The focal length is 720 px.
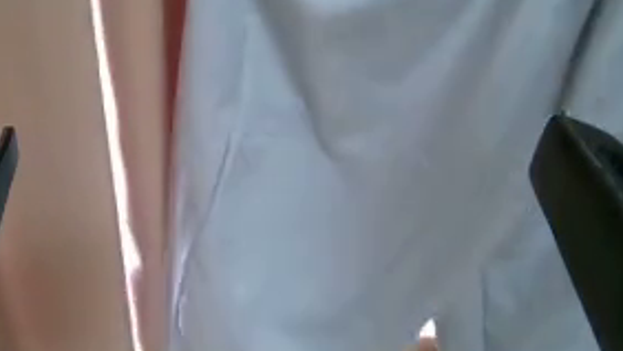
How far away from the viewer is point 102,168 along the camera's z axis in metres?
0.63

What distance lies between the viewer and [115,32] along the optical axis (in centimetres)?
54.0

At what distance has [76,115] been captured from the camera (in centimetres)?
58.4

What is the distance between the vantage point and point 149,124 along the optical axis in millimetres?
621

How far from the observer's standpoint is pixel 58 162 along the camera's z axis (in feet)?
2.02

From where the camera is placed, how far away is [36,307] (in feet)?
2.49

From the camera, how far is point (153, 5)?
1.764 ft

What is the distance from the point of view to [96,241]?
0.70m
